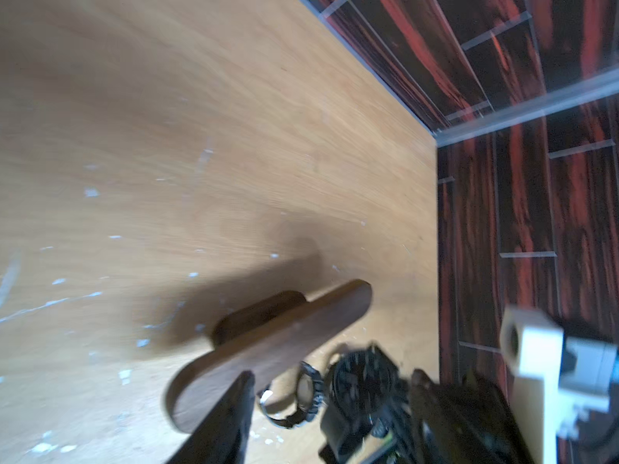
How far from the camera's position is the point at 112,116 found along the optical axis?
0.252 meters

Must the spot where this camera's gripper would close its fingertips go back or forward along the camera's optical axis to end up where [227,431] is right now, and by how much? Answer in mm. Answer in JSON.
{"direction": "back", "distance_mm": 25}

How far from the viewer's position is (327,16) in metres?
0.468

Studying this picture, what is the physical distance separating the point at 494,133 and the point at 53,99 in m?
0.881

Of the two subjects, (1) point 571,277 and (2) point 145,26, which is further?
(1) point 571,277

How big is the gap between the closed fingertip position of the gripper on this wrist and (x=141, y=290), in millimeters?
228

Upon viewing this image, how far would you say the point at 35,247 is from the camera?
213mm

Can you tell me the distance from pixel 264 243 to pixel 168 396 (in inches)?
7.27

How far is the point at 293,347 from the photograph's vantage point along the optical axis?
0.864 feet

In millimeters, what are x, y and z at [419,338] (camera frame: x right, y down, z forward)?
(268, 241, 611)

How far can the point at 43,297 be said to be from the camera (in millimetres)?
213

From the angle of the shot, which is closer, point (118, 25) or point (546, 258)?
point (118, 25)

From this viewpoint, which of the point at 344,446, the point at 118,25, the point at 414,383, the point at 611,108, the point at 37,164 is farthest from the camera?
the point at 611,108

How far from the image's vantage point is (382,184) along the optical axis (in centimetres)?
55.2

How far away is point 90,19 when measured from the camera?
0.814 feet

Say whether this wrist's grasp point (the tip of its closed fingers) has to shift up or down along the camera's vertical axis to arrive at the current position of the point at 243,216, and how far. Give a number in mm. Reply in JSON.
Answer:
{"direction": "up", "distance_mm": 69}

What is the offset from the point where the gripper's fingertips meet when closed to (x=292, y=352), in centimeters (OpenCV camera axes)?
(-2.3, 6.3, 16.9)

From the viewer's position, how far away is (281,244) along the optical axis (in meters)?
0.365

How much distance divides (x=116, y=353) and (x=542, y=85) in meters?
0.903

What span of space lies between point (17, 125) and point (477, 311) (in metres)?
0.851

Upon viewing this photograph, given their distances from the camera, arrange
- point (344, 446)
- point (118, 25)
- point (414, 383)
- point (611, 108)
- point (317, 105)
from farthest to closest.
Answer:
point (611, 108)
point (317, 105)
point (118, 25)
point (414, 383)
point (344, 446)

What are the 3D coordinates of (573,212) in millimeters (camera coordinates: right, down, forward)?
(602, -42, 552)

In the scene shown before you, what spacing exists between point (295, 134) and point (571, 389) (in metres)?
0.381

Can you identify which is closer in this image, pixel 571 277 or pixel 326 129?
pixel 326 129

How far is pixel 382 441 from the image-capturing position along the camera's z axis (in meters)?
0.441

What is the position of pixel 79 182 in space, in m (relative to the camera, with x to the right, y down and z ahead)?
(-0.192, -0.039, 0.233)

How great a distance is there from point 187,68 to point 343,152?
26.4 centimetres
